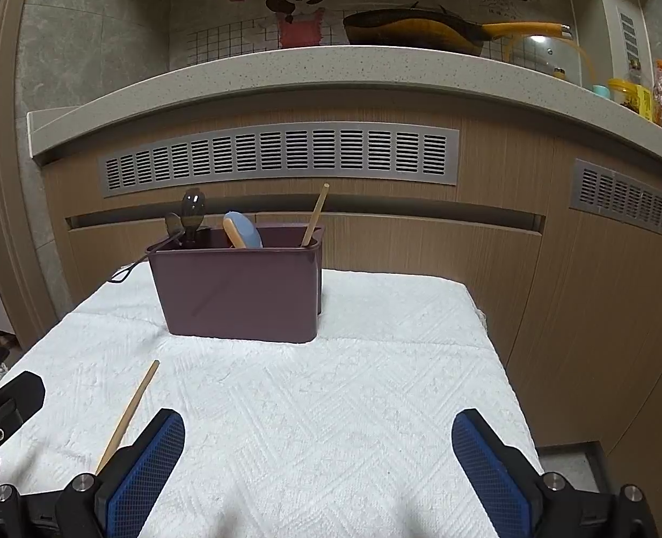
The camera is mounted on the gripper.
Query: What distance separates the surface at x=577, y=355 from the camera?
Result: ~494 millimeters
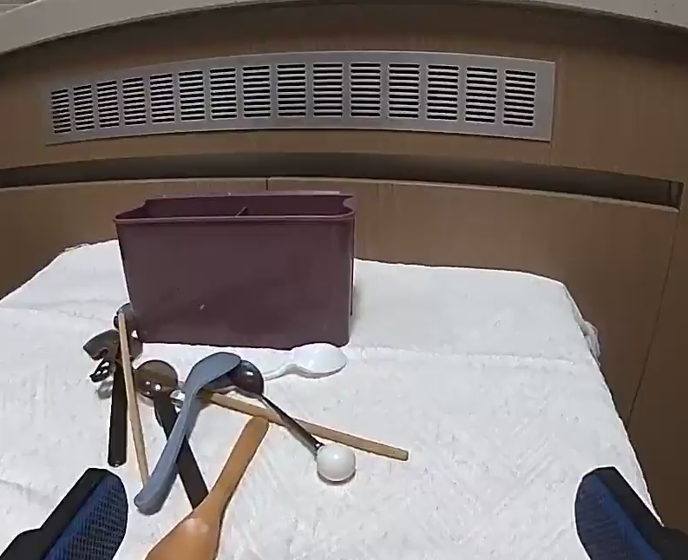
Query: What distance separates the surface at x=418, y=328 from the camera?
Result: ~440 millimeters
